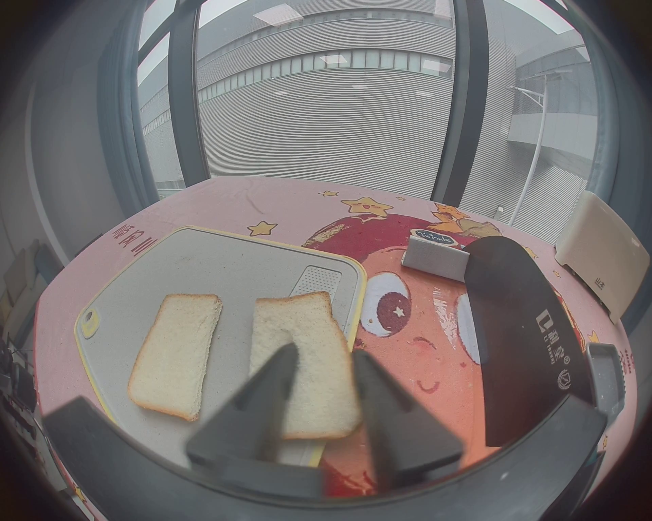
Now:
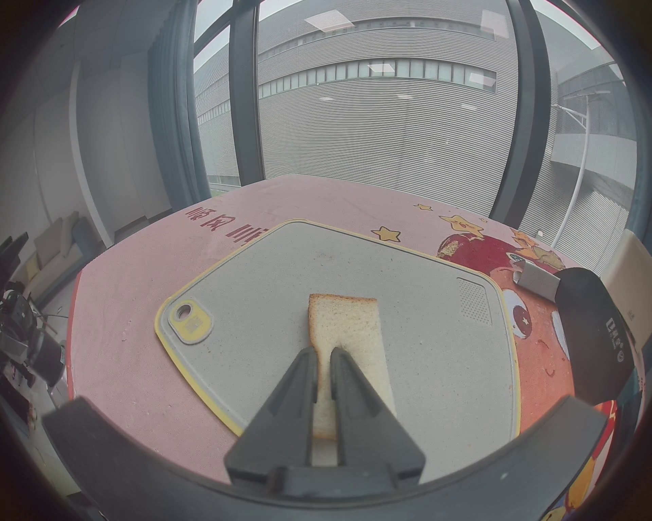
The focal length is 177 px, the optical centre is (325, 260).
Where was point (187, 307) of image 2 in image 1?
[91, 313]
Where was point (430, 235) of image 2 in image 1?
[312, 222]
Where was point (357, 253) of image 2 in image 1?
[214, 253]
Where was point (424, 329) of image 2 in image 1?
[230, 325]
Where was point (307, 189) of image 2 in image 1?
[219, 192]
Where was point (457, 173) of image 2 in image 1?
[394, 156]
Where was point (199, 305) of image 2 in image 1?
[96, 311]
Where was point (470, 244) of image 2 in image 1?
[360, 226]
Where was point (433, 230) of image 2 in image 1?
[319, 217]
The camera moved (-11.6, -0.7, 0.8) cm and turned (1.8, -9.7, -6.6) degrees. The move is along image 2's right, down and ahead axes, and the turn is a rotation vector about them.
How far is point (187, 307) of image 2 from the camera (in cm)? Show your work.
Same point in image 1: (91, 313)
Lens distortion: too large to triangulate
Estimated depth ≈ 11.4 cm
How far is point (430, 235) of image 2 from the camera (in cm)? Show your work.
Same point in image 1: (312, 222)
Lens distortion: too large to triangulate
Estimated depth ≈ 21.7 cm
